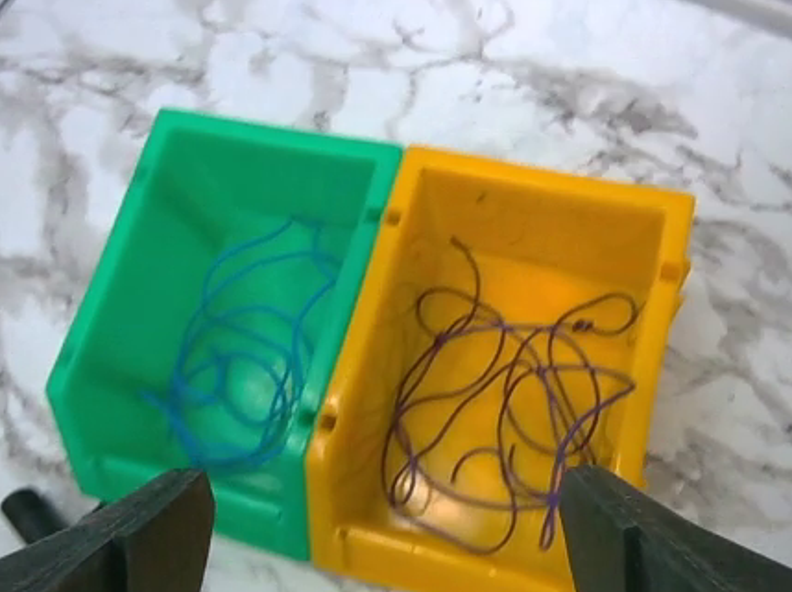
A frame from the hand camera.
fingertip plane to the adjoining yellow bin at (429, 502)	10 centimeters.
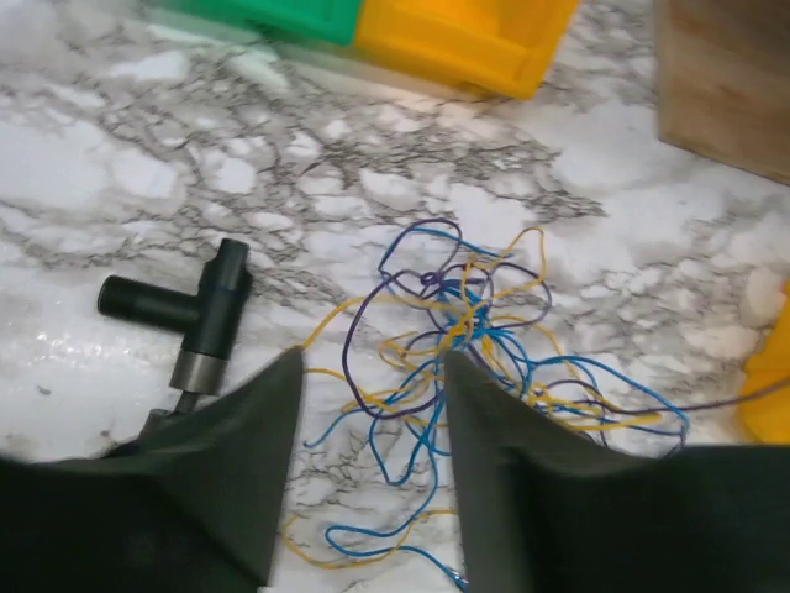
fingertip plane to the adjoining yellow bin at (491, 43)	22 centimeters.
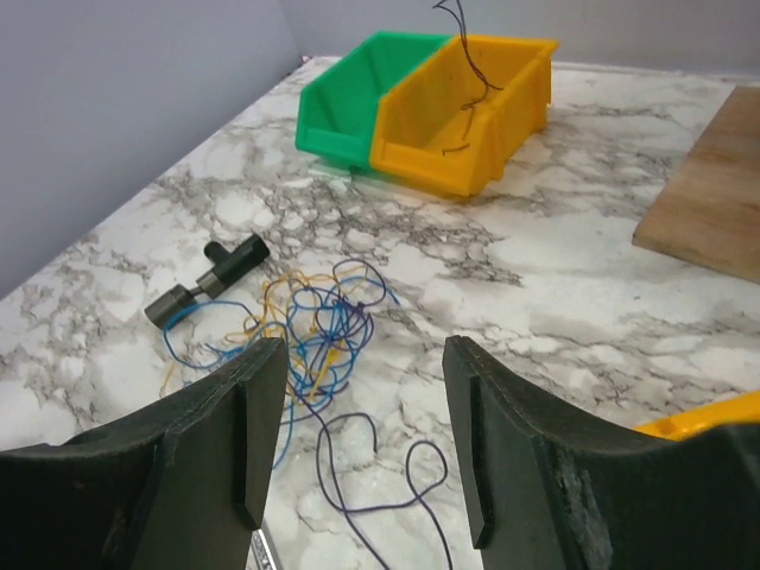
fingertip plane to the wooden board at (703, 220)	18 centimeters.
